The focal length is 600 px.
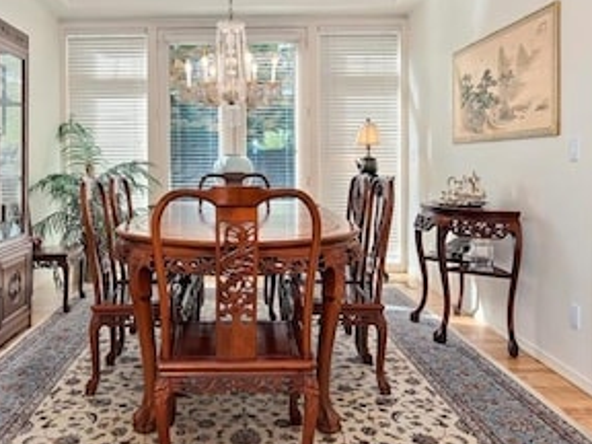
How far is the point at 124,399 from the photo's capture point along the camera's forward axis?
282cm

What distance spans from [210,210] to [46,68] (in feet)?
9.99

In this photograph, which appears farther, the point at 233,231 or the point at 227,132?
the point at 227,132

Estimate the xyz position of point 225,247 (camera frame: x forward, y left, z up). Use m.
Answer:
(2.06, 0.25, -0.08)

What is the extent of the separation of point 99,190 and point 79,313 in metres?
1.97

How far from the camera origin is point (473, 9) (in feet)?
14.5

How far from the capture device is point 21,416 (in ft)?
8.59

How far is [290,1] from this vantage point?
17.9 ft

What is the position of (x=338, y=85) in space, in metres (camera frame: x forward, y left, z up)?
(6.08, -0.41, 1.41)

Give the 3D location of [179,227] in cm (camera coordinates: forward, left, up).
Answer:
(256, 51, -2)

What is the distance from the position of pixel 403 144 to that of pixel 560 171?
2.87 m

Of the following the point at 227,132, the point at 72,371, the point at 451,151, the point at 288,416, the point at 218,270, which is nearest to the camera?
the point at 218,270

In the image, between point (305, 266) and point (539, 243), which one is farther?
point (539, 243)

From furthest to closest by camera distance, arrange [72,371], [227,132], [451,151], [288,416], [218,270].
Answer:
[227,132]
[451,151]
[72,371]
[288,416]
[218,270]

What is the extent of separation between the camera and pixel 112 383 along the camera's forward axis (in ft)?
9.89

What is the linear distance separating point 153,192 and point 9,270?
7.74 ft

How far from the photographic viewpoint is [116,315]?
279cm

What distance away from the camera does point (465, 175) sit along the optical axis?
4.70 meters

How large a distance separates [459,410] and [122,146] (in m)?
4.24

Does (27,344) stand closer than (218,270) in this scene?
No

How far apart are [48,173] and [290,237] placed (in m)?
3.90

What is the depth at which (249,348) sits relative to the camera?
2123 mm

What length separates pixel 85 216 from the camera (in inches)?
103
